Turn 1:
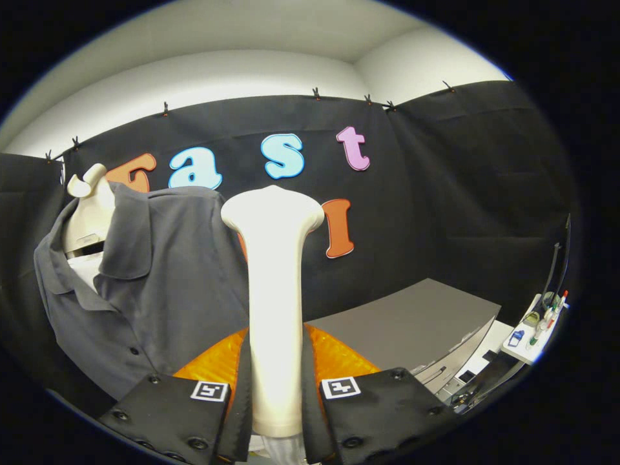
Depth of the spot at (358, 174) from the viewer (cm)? Roughly 112.5 cm
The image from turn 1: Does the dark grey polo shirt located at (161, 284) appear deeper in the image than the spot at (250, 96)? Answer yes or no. No
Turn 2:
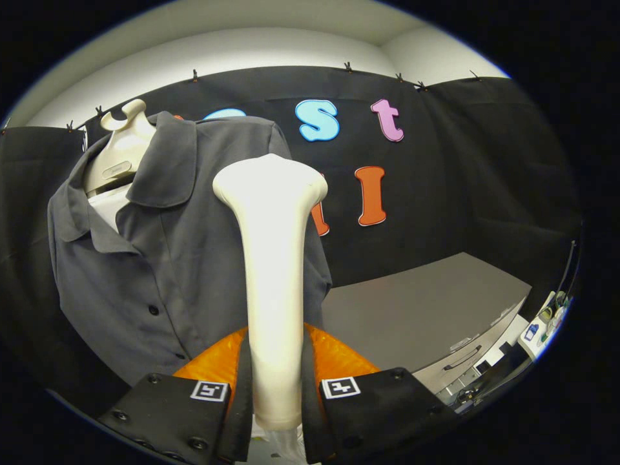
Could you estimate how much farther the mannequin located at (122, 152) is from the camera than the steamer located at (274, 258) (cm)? Roughly 4.5 cm
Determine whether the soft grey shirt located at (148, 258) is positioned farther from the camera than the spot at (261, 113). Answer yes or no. No
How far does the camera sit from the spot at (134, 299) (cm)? Roughly 19.1 cm
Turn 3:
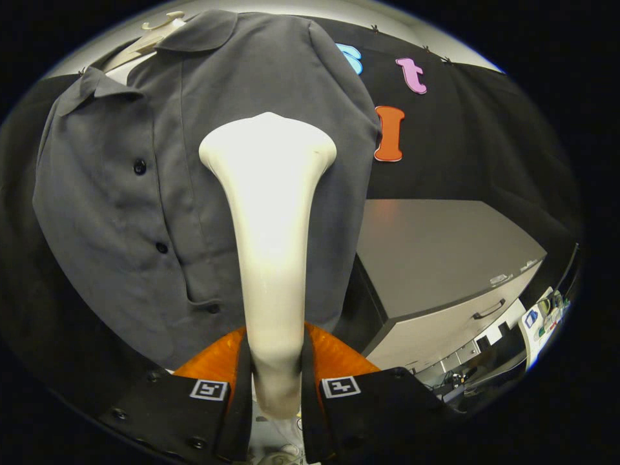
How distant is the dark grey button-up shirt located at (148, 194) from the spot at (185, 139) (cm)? Roughly 7.3 cm
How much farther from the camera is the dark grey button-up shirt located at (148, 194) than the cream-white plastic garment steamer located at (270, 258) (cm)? Roughly 5.2 cm
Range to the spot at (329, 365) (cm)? Roughly 8.4 cm
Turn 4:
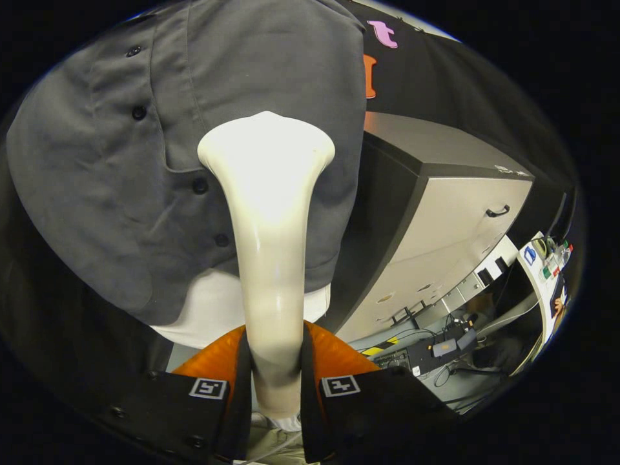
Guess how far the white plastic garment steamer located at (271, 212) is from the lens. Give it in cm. Roughly 11.4 cm
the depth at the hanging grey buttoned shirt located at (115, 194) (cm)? Roughly 14.3 cm
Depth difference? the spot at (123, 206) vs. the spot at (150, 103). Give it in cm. Roughly 4.6 cm
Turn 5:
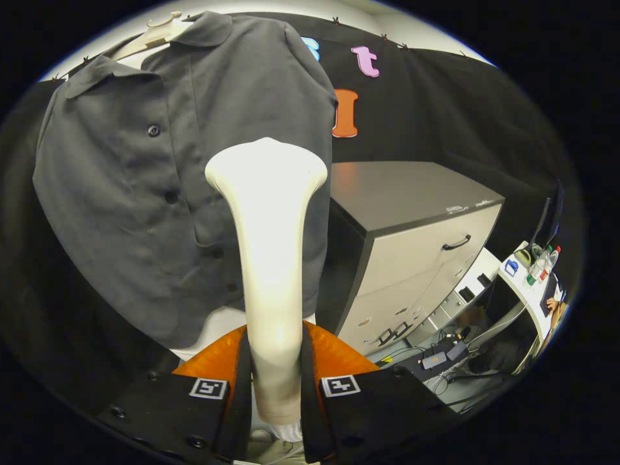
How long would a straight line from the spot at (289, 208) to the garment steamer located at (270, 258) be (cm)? Roughly 3.5 cm
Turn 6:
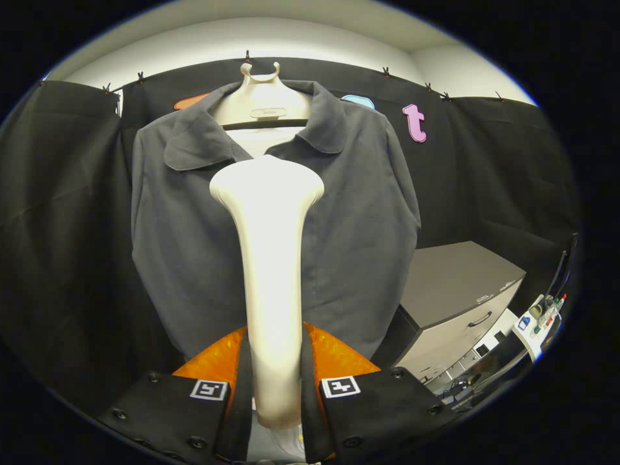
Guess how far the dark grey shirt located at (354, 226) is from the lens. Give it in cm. Roughly 31.9 cm
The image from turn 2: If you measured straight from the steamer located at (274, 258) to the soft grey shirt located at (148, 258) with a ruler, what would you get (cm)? Roughly 18.1 cm
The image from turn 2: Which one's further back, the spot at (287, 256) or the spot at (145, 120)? The spot at (145, 120)
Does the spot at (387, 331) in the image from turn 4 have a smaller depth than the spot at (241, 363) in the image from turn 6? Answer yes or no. No
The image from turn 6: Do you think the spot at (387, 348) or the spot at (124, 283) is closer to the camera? The spot at (387, 348)
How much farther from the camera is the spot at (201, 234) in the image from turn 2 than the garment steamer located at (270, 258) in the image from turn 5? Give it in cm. 9.8 cm
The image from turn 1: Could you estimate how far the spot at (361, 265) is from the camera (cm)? Roughly 116.8 cm
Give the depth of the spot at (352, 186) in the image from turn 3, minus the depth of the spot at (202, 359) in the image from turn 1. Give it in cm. 10.7 cm
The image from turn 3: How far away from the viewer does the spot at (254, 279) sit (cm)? Roughly 11.1 cm
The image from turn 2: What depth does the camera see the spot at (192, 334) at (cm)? Roughly 21.6 cm
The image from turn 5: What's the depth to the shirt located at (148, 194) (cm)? Roughly 20.6 cm
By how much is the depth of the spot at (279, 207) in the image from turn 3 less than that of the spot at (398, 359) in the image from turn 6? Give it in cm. 25.5 cm
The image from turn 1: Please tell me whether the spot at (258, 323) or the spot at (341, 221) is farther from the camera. The spot at (341, 221)
